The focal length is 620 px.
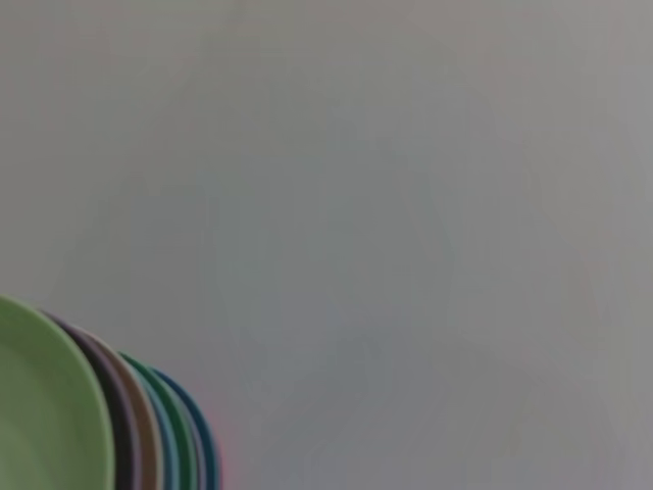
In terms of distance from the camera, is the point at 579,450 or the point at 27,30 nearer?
the point at 579,450

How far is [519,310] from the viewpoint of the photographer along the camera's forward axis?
1.651 feet

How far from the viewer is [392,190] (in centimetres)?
54.3

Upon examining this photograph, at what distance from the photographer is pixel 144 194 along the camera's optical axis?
561 mm

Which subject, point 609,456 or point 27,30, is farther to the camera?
point 27,30

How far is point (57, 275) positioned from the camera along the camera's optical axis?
0.542 metres

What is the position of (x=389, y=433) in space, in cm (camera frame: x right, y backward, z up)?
(4.3, -47.9, -14.4)

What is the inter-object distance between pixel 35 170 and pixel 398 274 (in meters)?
0.346

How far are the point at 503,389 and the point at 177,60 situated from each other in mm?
424

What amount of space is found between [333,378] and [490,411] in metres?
0.124

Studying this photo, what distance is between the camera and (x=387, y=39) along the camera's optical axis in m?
0.591

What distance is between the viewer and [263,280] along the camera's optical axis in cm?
52.7

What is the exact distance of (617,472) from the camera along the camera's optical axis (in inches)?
17.82

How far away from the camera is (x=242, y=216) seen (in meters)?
0.548

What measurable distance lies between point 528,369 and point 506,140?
0.652 ft

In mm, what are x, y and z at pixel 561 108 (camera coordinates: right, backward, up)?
(202, -551, 122)

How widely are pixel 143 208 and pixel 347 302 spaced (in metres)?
0.204

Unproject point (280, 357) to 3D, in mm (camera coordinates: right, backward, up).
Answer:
(-44, -506, -91)

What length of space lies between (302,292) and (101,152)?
0.233m

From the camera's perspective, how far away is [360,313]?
20.16 inches
